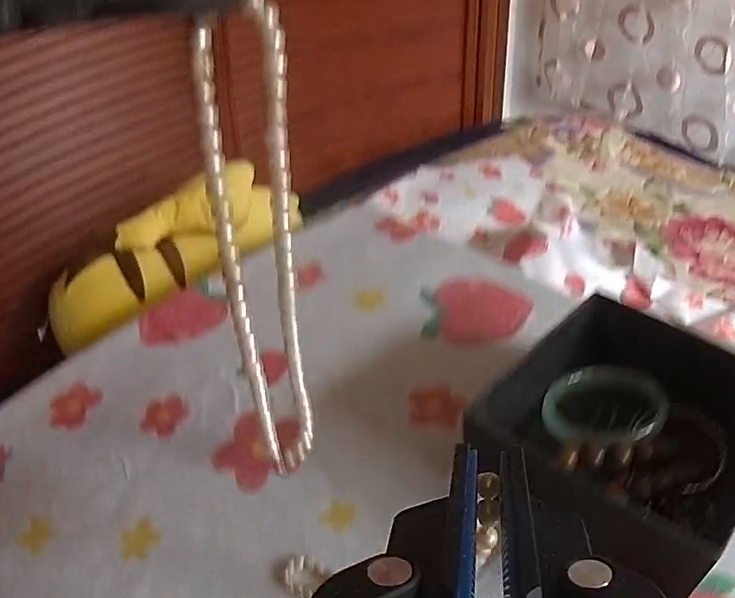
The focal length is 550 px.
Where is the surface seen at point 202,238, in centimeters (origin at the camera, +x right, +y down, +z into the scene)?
(-21.6, -7.8, 69.4)

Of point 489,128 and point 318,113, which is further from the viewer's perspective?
point 489,128

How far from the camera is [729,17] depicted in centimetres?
145.0

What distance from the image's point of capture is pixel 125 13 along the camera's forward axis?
12.2 centimetres

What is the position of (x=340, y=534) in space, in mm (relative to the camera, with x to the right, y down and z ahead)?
(-17, 115, 256)

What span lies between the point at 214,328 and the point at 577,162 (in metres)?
1.054

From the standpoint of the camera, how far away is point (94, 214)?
2.795 ft

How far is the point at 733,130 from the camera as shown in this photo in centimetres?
163.4

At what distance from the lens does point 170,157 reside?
917mm

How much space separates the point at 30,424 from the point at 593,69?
2.219 metres

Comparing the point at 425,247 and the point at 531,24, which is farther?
the point at 531,24

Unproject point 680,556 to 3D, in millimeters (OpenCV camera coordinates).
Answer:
(118, 102, 174)

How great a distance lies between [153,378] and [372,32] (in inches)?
37.01

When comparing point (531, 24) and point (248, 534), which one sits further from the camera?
point (531, 24)

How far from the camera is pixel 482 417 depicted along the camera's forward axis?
0.237m

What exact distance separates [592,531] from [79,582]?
26.2cm

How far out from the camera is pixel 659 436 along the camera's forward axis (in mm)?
255

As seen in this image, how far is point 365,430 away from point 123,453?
0.506 feet

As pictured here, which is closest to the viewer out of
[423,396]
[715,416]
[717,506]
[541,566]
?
[541,566]

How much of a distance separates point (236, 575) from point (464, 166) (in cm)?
99.7

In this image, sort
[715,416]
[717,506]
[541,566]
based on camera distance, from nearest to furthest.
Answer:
[541,566] < [717,506] < [715,416]

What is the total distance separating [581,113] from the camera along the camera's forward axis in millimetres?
2086

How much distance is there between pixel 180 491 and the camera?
11.24 inches
